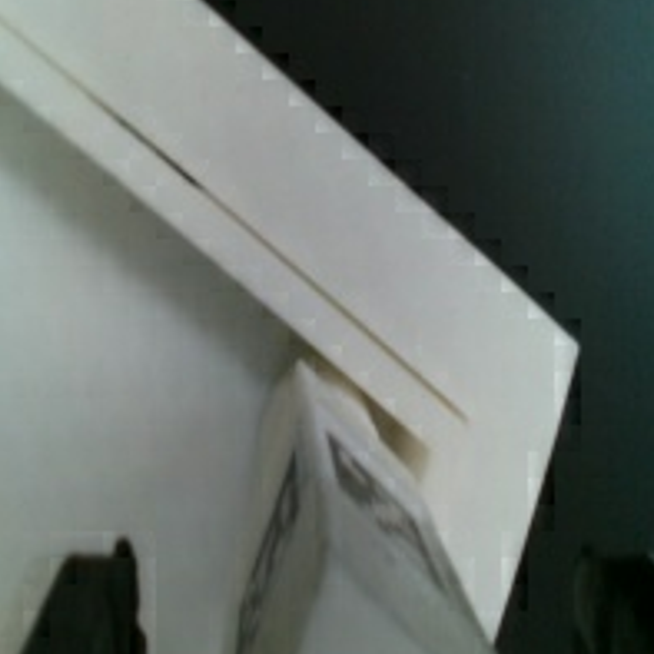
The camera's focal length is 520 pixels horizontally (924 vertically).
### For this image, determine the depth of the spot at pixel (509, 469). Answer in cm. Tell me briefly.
12.3 centimeters or so.

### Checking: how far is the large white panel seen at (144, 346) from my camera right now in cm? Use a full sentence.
The camera is 14.0 centimeters from the large white panel seen at (144, 346).

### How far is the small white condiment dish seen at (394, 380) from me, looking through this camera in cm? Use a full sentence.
This image doesn't seem to have a small white condiment dish in it.

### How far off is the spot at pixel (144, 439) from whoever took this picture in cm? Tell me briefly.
14.2 centimeters.

